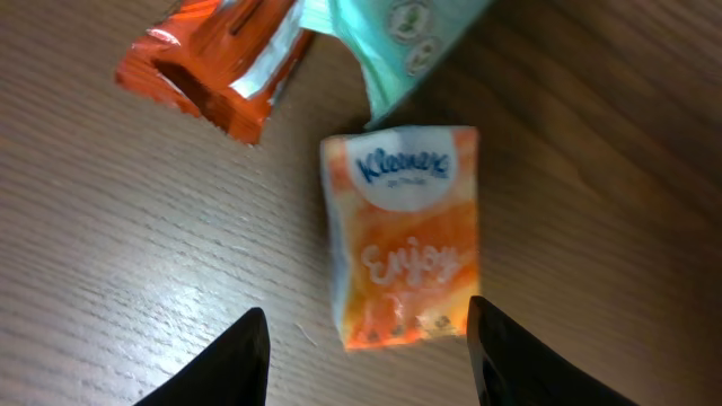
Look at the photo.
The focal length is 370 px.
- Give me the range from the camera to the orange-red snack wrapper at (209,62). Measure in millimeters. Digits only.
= 104
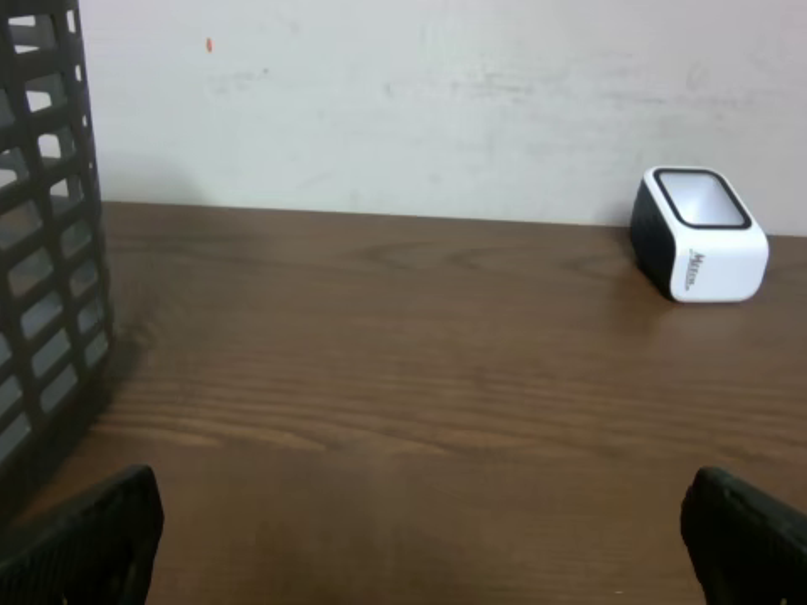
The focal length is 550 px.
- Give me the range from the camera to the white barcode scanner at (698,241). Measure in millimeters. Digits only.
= 455
